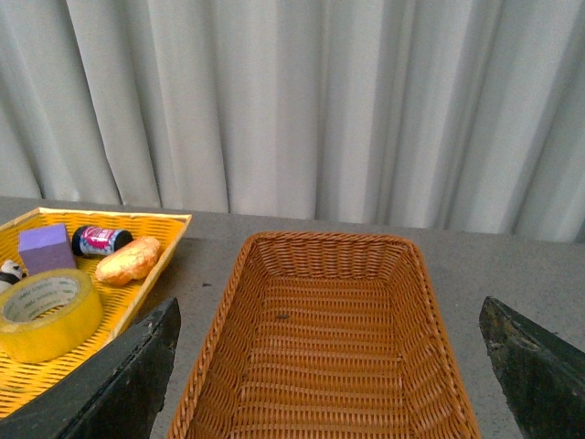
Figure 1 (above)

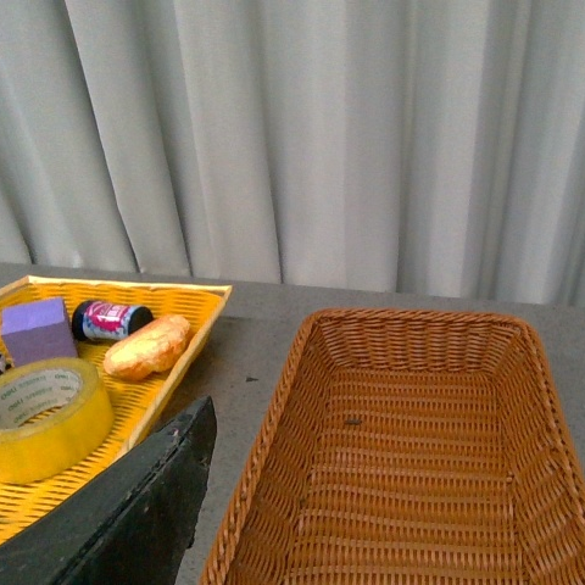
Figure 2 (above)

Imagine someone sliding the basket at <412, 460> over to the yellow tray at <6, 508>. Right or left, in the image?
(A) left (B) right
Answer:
(A)
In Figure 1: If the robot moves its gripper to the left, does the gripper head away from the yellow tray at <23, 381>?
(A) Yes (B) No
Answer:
(B)
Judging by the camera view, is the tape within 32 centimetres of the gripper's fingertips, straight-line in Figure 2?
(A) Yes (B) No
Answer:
(B)
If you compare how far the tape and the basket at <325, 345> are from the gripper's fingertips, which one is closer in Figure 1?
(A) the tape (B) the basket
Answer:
(B)
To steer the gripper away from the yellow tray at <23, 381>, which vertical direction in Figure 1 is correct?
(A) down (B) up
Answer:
(B)
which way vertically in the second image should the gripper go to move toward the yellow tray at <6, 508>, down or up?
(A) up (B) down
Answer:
(B)
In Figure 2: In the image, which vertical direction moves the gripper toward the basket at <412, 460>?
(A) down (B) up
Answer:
(A)
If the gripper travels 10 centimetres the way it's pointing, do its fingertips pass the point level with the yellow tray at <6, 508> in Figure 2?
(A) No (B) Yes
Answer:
(A)
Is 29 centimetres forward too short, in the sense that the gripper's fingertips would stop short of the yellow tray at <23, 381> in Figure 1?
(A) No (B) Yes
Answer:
(A)
